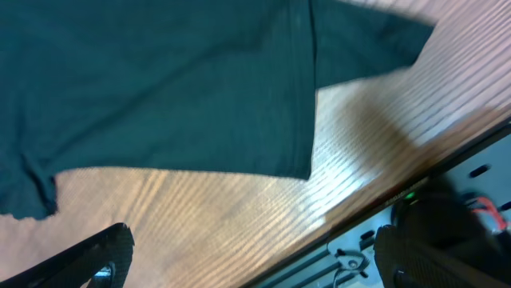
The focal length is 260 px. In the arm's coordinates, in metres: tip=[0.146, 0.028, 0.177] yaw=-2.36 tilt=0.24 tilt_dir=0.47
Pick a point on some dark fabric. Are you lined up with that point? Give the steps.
Dark fabric: pixel (165, 84)
Where the gripper would land: (295, 114)
Offset right in the picture ≈ -0.149 m
Offset up in the picture ≈ 0.025 m
Picture right, in the arm's axes = (cos(yaw), sin(yaw)) = (cos(-2.36), sin(-2.36)) = (-0.710, -0.704)
Picture up, in the arm's axes = (-sin(yaw), cos(yaw)) = (0.704, -0.710)
Move = offset right × picture right + offset up × picture up = -0.149 × (-0.710, -0.704) + 0.025 × (0.704, -0.710) = (0.123, 0.087) m
New position = tip + move = (0.146, 0.028) + (0.123, 0.087) = (0.269, 0.115) m
Length of the move = √(0.123² + 0.087²) = 0.151 m
Lined up (within 0.02 m)? 0.151 ≥ 0.02, so no
